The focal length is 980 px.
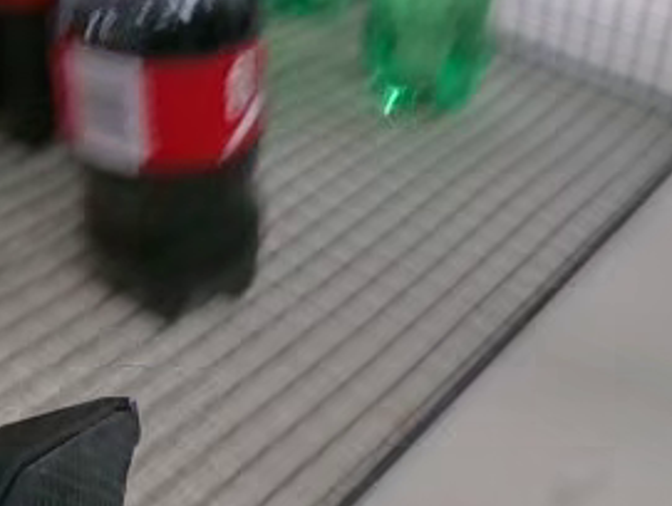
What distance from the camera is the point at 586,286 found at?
35.9 cm

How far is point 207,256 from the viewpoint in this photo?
12.49 inches

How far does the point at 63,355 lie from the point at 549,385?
0.515ft

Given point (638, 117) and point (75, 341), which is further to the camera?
point (638, 117)

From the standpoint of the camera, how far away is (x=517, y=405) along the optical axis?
30.8 cm

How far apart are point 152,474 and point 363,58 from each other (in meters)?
0.273

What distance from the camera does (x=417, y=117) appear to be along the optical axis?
450 mm

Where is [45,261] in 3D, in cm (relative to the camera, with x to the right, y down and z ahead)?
(-10.2, 0.4, 34.8)

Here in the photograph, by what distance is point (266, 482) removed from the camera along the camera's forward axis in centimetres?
27.8

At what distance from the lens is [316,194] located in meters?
0.396

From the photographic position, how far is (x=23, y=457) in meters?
0.079

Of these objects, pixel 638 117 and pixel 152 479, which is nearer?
pixel 152 479

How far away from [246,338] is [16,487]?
0.252 m

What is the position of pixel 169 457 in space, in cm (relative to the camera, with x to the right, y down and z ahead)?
(-4.8, 6.0, 28.3)

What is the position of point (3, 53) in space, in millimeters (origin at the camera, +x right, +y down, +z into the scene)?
(-121, -72, 367)

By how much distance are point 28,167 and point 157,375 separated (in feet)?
0.416

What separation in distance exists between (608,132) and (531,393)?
0.595 feet

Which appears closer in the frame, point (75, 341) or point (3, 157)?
point (75, 341)

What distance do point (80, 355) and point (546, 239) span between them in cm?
18.1

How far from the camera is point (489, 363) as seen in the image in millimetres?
322

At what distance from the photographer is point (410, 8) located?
41.6 centimetres
